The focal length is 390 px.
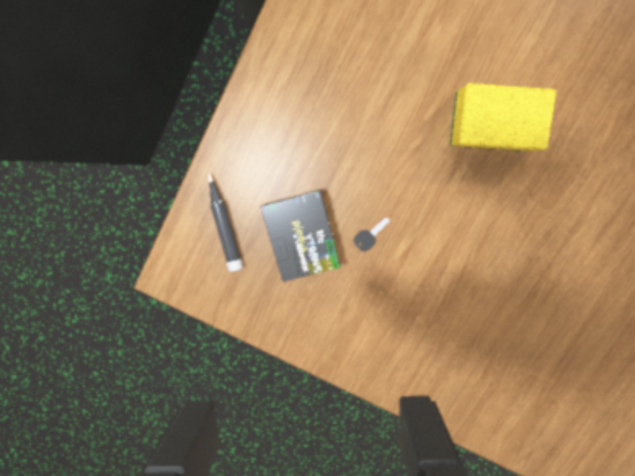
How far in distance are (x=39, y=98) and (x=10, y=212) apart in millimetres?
770

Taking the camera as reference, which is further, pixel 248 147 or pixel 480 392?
pixel 480 392

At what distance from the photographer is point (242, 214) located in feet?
1.523

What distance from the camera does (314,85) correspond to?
17.20 inches

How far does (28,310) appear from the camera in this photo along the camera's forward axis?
4.343 ft

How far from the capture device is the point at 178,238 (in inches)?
18.57

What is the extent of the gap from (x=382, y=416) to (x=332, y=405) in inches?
7.33

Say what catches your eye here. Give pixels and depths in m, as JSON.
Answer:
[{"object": "key", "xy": [368, 237], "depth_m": 0.461}, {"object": "marker", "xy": [224, 229], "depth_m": 0.450}, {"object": "box", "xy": [301, 235], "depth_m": 0.428}, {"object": "sponge", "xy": [501, 118], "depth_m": 0.401}]

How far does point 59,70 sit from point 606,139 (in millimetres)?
856

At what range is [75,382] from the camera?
1365mm

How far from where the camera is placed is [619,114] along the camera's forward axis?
1.415 ft

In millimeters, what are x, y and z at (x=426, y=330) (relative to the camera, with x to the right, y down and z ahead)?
(140, 118, 482)

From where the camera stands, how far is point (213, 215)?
0.453 m

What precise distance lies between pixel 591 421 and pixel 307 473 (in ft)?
3.835

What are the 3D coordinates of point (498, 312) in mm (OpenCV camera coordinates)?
(229, 94, 475)

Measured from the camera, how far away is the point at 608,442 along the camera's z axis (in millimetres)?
502
